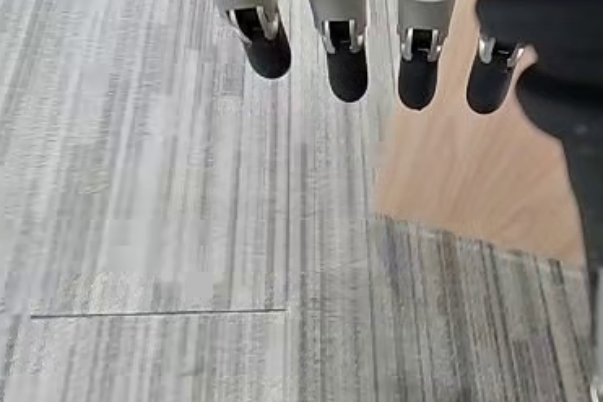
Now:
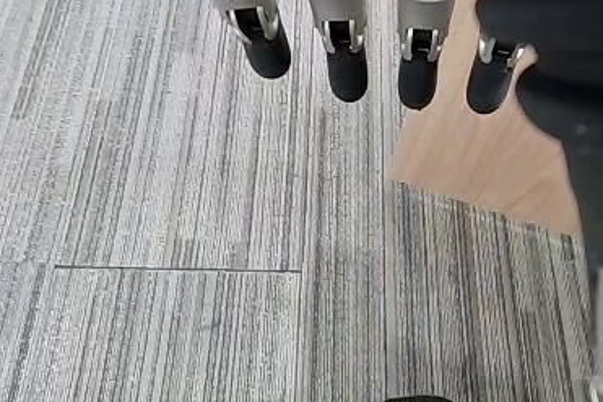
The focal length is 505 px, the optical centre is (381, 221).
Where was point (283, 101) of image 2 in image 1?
[263, 137]
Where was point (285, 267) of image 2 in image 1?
[269, 306]
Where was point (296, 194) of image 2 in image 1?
[279, 231]
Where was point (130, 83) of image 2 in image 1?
[107, 126]
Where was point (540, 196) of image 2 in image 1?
[525, 222]
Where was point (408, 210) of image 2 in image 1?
[393, 242]
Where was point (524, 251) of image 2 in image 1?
[512, 278]
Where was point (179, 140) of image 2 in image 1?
[158, 182]
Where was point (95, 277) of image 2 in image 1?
[72, 326]
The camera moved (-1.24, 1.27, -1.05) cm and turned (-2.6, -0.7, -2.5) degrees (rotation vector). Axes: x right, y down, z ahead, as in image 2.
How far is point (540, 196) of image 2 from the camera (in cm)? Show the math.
Match in image 1: (525, 222)
Lens distortion: small
Corrected for the turn = (525, 222) rotated by (2.6, 0.7, 2.5) degrees = (532, 205)
Shift in y = 205 - 196 = 9 px, too small to triangulate
Estimated depth ≈ 63.2 cm
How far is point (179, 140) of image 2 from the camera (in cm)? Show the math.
Match in image 1: (158, 182)
Lens distortion: small
Corrected for the turn = (158, 182) rotated by (2.6, 0.7, 2.5) degrees = (167, 150)
Shift in x = 167 - 179 = -12 px
Pixels from centre = 167 - 381 = -214 px
Depth = (focal length × move right - pixels from centre × move ahead) / shift = (505 × (-1.24) - (-214) × (-1.05)) / (-12) = (-626.2 - 224.7) / (-12) = -850.9 / (-12) = 70.9 cm
